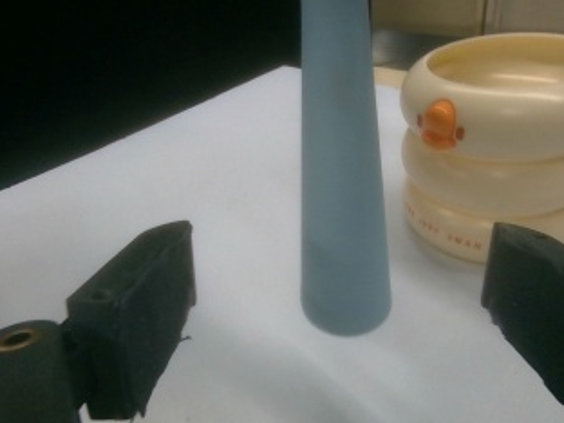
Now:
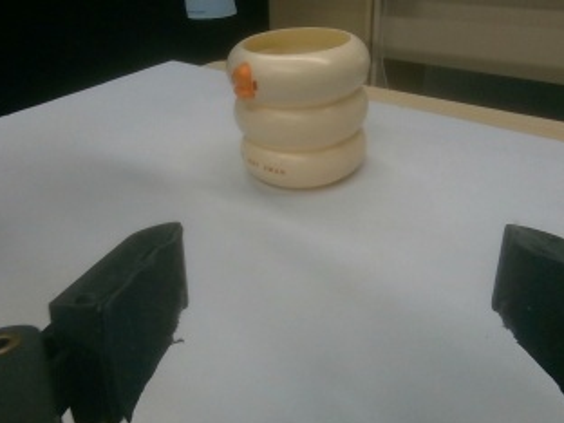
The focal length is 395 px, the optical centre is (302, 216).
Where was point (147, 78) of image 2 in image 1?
[263, 90]
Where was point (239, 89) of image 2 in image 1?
[432, 136]
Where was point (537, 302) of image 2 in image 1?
on the gripper
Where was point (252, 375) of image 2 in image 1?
out of view
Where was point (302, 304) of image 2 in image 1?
out of view
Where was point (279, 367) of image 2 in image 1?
out of view
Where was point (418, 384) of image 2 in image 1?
out of view
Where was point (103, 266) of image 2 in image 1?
on the gripper
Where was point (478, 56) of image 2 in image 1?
out of view
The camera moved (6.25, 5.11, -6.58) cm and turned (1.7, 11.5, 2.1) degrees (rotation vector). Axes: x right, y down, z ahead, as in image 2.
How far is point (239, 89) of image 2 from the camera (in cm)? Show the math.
Match in image 1: (432, 136)
Lens distortion: small
Without the rotation = (432, 136) rotated by (-1.7, -11.5, -2.1) degrees = (345, 148)
Disparity in x = 345 − 239 = 106 px
Pixels from centre = 345 − 302 = 43 px
Depth = (focal length × move right − pixels from centre × move ahead) ÷ disparity = (395 × 6.25 − 43 × (-6.58)) ÷ 106 = (2468.75 − (-282.94)) ÷ 106 = 2751.69 ÷ 106 = 26.0 cm
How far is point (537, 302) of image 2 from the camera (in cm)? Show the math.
Match in image 1: it moves with the camera, so can't triangulate
Depth ≈ 8.0 cm
